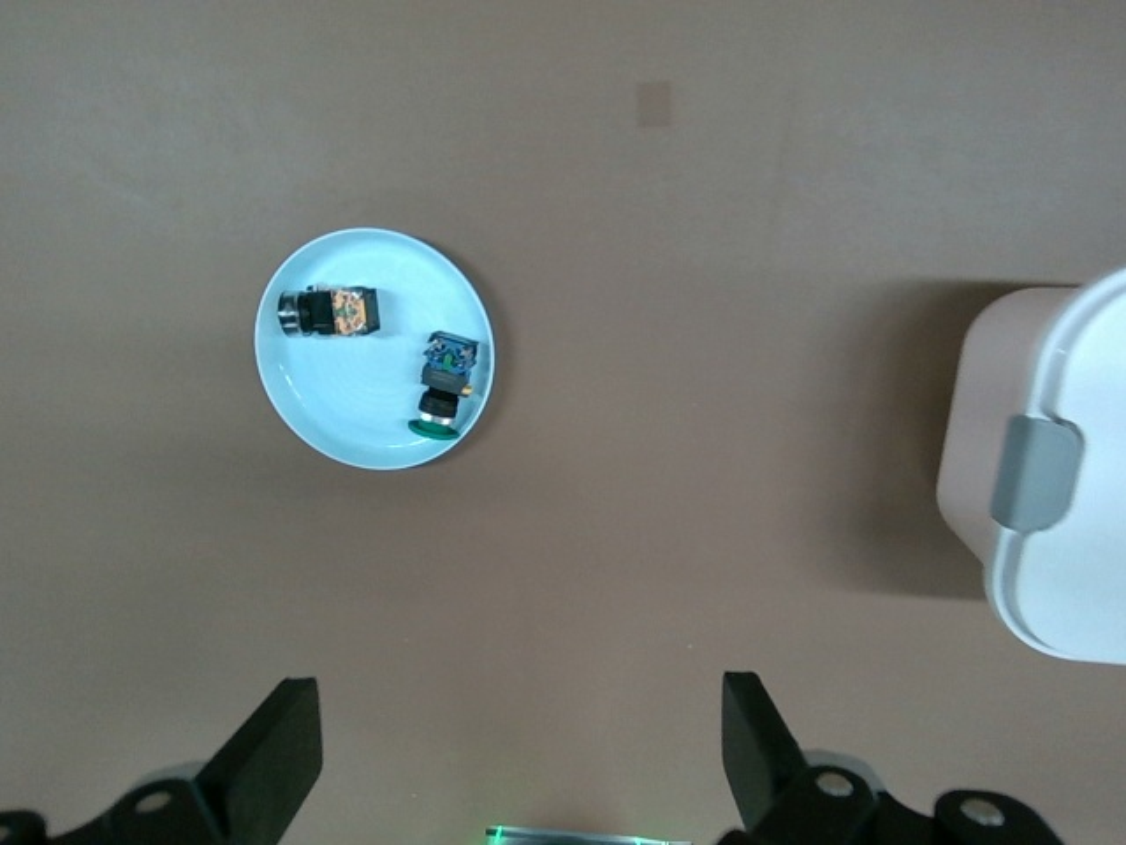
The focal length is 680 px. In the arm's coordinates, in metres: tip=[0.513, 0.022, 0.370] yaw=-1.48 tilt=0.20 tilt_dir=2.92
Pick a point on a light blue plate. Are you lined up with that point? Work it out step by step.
Light blue plate: at (345, 395)
Where the gripper would land: (586, 373)
Error right in the image: about -0.192 m
Error up in the image: about -0.016 m
Image right, in the arm's axes = (cos(yaw), sin(yaw)) = (cos(-1.48), sin(-1.48)) = (0.091, -0.996)
Image up, in the arm's axes = (-sin(yaw), cos(yaw)) = (0.996, 0.091)
Move = error right * image right + error up * image up = -0.192 * (0.091, -0.996) + (-0.016) * (0.996, 0.091) = (-0.033, 0.190) m
Target = tip + move = (0.513, 0.022) + (-0.033, 0.190) = (0.480, 0.212) m
Distance to move = sqrt((-0.033)^2 + 0.190^2) = 0.193 m
Lined up (within 0.02 m)? 0.193 >= 0.02, so no
